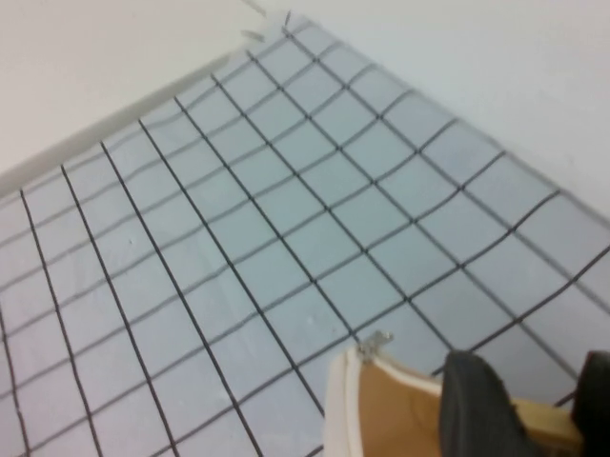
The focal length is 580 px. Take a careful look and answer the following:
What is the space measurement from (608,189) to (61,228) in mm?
430

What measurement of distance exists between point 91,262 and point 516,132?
1.145ft

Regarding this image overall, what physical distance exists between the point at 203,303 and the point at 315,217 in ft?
0.352

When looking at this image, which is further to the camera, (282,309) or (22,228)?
(22,228)

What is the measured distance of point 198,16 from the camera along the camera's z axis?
2.176 feet

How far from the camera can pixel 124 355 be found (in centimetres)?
40.8

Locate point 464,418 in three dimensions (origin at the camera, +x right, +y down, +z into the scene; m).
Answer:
(0.024, 0.027, 0.088)

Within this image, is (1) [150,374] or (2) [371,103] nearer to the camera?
(1) [150,374]

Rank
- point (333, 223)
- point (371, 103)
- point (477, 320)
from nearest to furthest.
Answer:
point (477, 320)
point (333, 223)
point (371, 103)

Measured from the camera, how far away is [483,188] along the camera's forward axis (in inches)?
16.69

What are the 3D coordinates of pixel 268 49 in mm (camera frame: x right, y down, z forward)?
(-36, -197, 598)

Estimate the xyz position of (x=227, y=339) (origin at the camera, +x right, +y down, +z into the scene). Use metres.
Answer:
(-0.052, 0.068, 0.397)

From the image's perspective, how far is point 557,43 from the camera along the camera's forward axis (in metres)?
0.356

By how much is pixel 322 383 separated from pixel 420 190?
0.167 metres

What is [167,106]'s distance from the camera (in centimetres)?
58.1

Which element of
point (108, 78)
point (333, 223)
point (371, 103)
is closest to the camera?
point (333, 223)

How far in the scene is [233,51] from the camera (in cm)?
61.4

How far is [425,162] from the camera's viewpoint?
1.490 feet

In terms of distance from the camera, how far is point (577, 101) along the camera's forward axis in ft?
1.218

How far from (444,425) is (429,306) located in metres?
0.270

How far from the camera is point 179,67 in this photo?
62.0 cm

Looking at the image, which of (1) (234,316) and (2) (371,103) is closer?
(1) (234,316)
